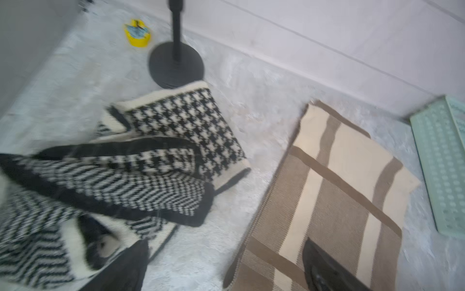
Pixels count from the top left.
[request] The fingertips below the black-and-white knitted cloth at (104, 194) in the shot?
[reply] Yes.
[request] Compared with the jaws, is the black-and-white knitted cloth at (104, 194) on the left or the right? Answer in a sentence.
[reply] I'm going with left.
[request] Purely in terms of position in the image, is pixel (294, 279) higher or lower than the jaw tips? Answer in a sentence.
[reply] Pixel (294, 279) is lower in the image.
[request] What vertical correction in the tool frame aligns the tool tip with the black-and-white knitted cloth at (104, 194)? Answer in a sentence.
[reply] In the gripper's own frame, the vertical correction needed to align with the black-and-white knitted cloth at (104, 194) is 35 millimetres down.
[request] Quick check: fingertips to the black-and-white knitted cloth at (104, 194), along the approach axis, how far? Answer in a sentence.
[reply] The black-and-white knitted cloth at (104, 194) is 80 millimetres ahead.
